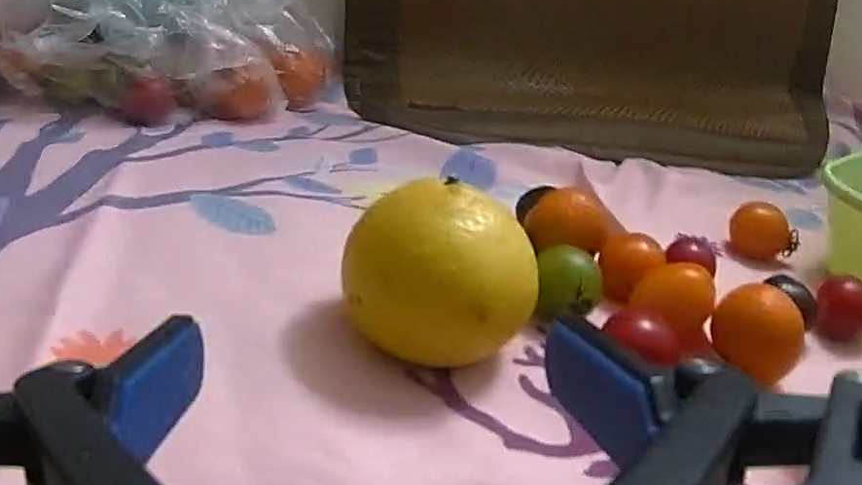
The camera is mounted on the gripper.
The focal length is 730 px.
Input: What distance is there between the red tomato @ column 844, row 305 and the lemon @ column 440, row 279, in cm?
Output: about 18.8 cm
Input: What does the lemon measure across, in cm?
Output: about 6.0 cm
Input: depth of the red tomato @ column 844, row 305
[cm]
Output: about 26.0 cm
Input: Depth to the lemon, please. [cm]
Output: about 20.9 cm
